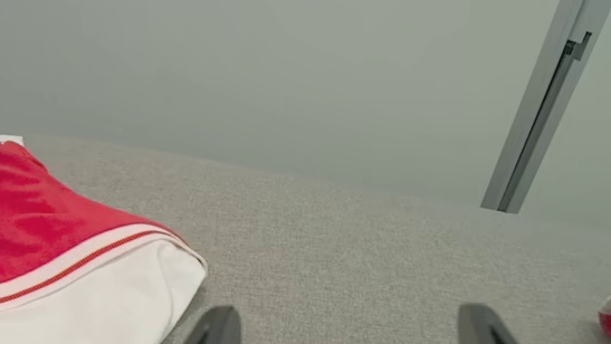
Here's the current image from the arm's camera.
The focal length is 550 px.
Quick one: depth of point 477,231? Tell me briefly.

Approximately 407 millimetres.

Guess how far point 515,37 is from the lens. Tell me briefly.

Its depth is about 690 millimetres.

Depth-wise, point 566,187 or point 196,238: which comes first? Tell me briefly.

Point 196,238 is nearer the lens.

